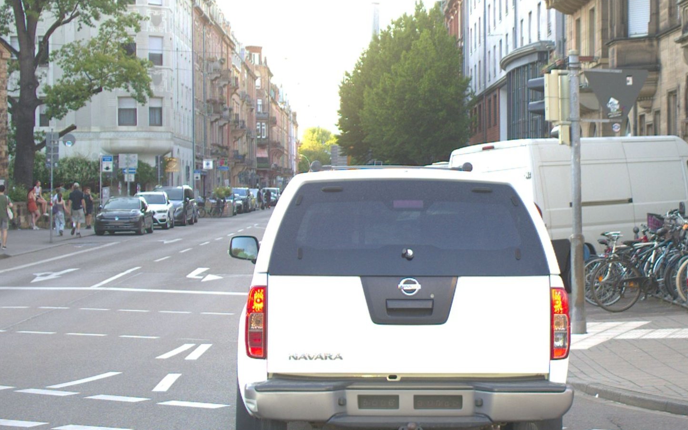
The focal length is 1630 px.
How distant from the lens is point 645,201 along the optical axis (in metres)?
26.5

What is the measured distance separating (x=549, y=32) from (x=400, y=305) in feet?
218

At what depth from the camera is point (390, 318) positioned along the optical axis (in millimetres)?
8269

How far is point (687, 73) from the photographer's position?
42.2m

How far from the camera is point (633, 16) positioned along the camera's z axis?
44914mm

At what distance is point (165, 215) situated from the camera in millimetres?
64574

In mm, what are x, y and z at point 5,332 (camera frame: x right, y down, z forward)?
(-3987, 1377, 19324)

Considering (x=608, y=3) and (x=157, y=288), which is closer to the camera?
(x=157, y=288)

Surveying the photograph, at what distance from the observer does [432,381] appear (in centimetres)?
828

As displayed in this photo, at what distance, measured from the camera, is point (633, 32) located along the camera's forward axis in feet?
147

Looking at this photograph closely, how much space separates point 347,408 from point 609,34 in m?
45.7

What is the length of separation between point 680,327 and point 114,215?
148 feet

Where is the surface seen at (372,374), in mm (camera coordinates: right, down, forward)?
(145, 802, 8271)

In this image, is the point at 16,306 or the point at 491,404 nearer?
the point at 491,404

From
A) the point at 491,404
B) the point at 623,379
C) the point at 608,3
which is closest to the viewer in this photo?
the point at 491,404

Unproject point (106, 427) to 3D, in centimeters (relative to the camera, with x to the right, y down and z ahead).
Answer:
(-165, 146, 1134)

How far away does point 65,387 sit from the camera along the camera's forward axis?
45.2ft

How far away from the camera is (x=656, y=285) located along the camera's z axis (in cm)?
2164

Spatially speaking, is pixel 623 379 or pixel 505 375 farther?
pixel 623 379

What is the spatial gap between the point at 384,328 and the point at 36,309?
15.6 metres

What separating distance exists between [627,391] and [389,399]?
576 cm

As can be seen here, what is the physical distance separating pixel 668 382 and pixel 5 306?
41.7 ft

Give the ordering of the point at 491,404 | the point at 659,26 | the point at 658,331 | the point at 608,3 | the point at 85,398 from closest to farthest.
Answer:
the point at 491,404 → the point at 85,398 → the point at 658,331 → the point at 659,26 → the point at 608,3
